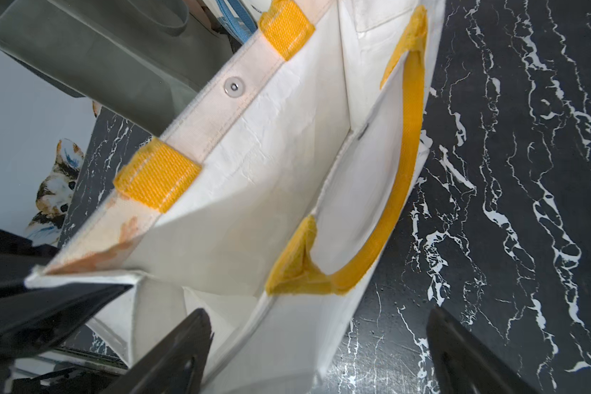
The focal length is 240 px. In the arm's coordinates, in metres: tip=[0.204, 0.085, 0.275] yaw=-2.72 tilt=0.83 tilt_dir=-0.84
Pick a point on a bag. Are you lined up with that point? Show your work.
Bag: pixel (312, 84)
Where the gripper would land, going straight down: (382, 283)
Gap right in the image: about -0.031 m
Gap up in the image: about 0.164 m
Image right, in the arm's axes = (cos(yaw), sin(yaw)) = (cos(-2.72), sin(-2.72)) = (-0.912, -0.409)
Image up, in the arm's axes = (-sin(yaw), cos(yaw)) = (0.409, -0.912)
Move = gap right * image right + gap up * image up = -0.031 * (-0.912, -0.409) + 0.164 * (0.409, -0.912) = (0.095, -0.137) m
New position = tip + move = (0.204, 0.085) + (0.095, -0.137) = (0.299, -0.052) m
Length of the move = sqrt(0.095^2 + (-0.137)^2) = 0.167 m
Lined up (within 0.02 m)? 0.167 >= 0.02, so no
